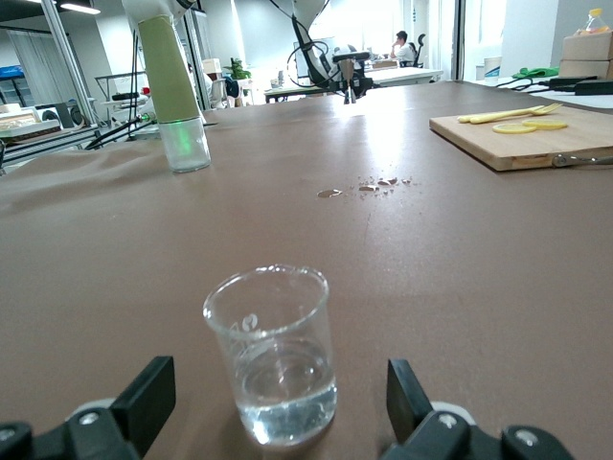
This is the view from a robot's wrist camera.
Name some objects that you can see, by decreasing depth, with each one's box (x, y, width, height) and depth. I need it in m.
- clear bottle: [579, 8, 32, 26]; 1.198 m
- cardboard box: [559, 59, 54, 20]; 1.132 m
- cardboard box: [562, 31, 51, 30]; 1.013 m
- yellow fork: [469, 104, 93, 21]; 0.632 m
- yellow lemon slice: [492, 124, 45, 10]; 0.539 m
- yellow lemon slice: [522, 119, 46, 10]; 0.532 m
- wooden cutting board: [429, 106, 184, 65]; 0.475 m

